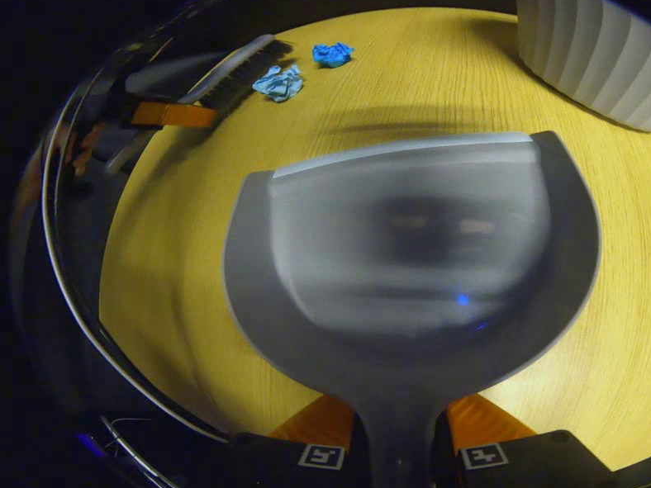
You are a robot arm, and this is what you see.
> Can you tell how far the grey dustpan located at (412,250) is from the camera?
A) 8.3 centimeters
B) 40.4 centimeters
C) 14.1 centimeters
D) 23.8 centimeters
C
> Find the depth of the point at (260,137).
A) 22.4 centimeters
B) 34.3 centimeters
A
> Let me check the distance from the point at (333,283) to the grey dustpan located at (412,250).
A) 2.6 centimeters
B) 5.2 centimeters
B
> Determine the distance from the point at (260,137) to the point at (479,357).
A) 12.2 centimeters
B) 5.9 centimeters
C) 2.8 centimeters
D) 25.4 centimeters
D
